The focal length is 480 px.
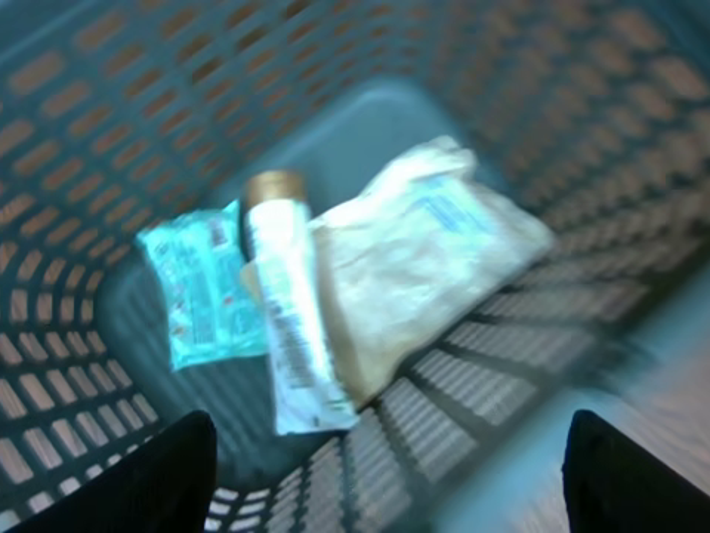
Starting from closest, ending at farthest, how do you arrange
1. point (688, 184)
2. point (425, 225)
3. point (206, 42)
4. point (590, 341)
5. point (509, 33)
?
point (590, 341) < point (688, 184) < point (206, 42) < point (509, 33) < point (425, 225)

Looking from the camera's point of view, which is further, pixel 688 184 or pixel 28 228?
pixel 28 228

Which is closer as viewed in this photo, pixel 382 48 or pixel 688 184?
pixel 688 184

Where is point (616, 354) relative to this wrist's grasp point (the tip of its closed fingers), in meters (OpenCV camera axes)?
(0.099, 0.001, 0.089)

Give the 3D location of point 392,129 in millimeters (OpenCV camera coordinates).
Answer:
(36, -127, 446)

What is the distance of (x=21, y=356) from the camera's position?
12.33 inches

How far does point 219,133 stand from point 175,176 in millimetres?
48

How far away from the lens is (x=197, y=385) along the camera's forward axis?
416mm

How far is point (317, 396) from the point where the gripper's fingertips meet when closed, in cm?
29.4

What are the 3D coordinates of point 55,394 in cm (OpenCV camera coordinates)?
(-19.1, 8.2, 31.5)

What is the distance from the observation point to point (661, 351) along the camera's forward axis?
0.173m

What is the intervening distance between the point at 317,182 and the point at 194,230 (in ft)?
0.374

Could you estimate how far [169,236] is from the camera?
402 millimetres

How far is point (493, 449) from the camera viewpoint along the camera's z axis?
189mm

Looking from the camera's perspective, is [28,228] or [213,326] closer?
[28,228]

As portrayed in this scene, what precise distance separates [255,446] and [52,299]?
0.192 m

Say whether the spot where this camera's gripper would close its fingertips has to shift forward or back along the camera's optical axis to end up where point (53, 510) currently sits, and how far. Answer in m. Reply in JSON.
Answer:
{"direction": "back", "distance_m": 0.034}

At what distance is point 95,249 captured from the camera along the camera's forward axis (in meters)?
0.383

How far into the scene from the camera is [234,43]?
0.306 m

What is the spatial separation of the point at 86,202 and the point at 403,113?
272mm

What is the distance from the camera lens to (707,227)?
0.709ft

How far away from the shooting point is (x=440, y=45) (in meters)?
0.378

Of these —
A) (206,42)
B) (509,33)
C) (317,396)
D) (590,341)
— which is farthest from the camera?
(317,396)

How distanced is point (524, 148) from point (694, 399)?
11.74 inches

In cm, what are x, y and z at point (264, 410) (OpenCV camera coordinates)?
(-7.6, 12.2, 41.0)

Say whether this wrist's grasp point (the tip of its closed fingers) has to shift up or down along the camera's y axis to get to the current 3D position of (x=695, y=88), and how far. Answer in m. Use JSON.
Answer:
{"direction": "up", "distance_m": 0.123}

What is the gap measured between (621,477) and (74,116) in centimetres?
30.7
